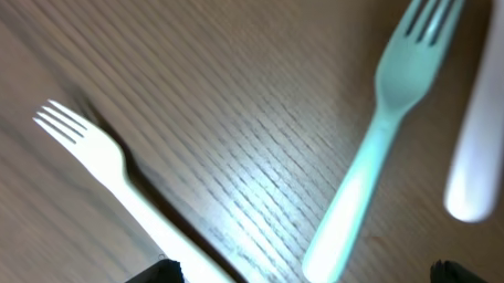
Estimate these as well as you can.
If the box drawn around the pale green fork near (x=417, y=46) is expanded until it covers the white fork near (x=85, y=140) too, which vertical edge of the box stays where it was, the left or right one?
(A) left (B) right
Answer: (B)
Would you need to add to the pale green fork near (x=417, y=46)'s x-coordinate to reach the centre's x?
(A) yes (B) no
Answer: (B)
